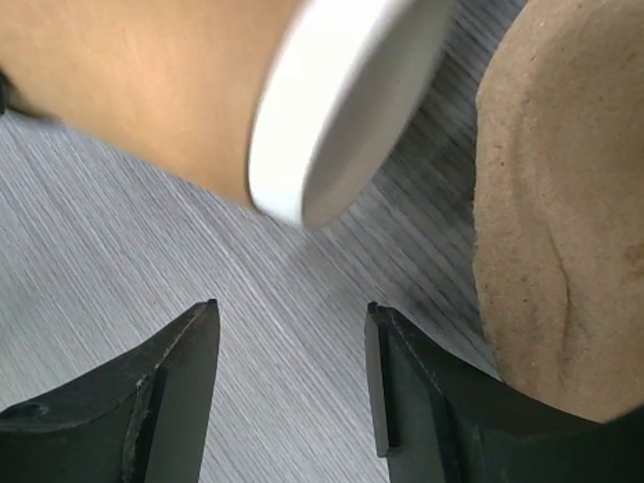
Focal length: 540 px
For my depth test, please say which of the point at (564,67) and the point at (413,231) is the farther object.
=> point at (413,231)
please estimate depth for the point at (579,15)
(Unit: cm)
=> 7.9
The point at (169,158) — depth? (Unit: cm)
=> 11.0
